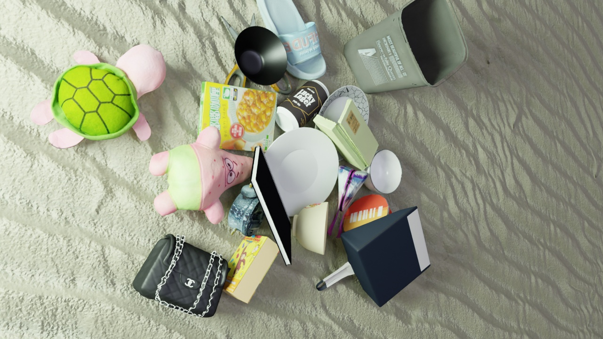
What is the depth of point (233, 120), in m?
0.90
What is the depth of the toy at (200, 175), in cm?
84.6
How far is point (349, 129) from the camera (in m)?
0.97
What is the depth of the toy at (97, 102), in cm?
74.6
